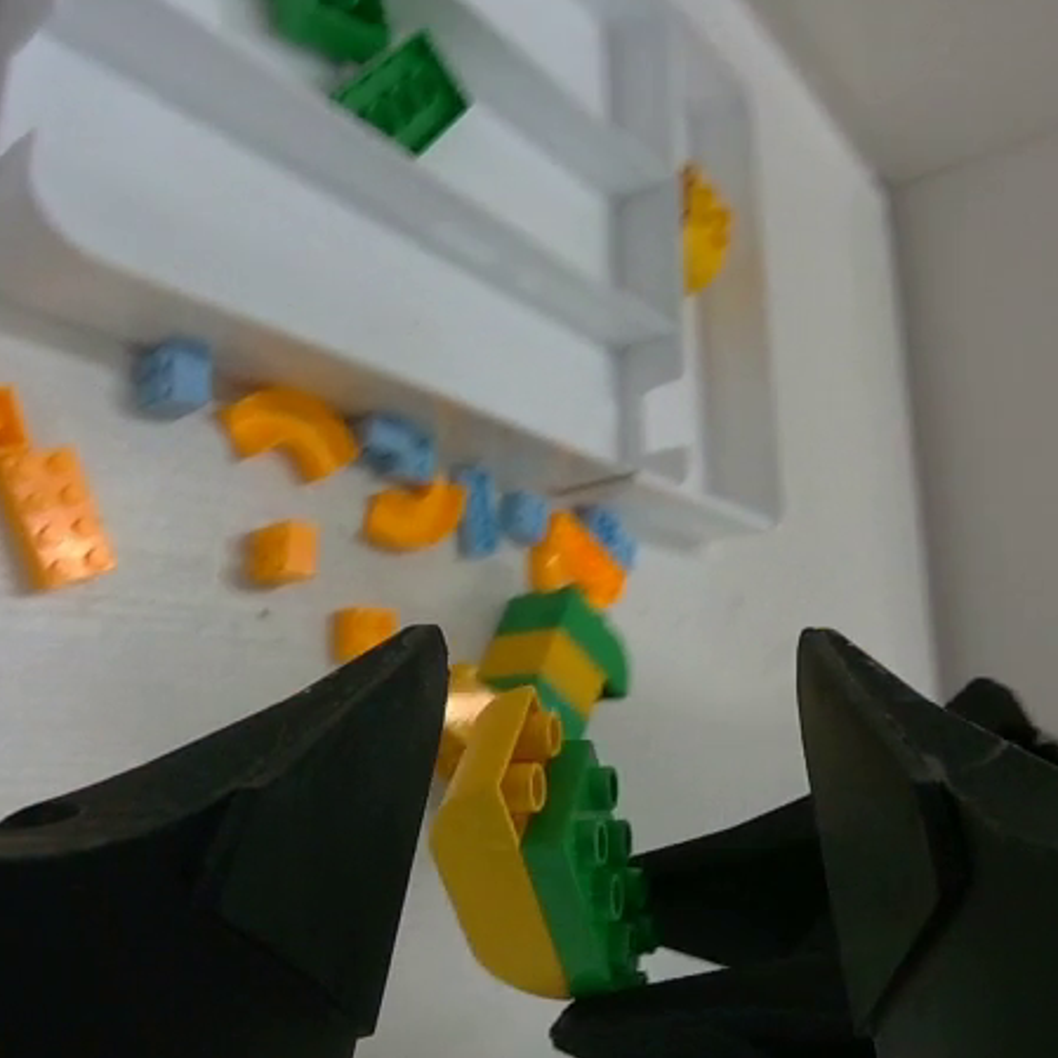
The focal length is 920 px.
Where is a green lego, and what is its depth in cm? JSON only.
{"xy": [578, 849], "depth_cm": 18.2}
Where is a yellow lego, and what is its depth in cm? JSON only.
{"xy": [493, 792], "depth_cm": 17.0}
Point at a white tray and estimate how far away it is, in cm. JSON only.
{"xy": [170, 180], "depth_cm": 25.8}
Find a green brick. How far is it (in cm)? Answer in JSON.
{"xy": [406, 95], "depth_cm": 32.6}
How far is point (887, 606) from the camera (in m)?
0.72
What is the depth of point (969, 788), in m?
0.08
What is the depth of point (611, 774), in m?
0.20
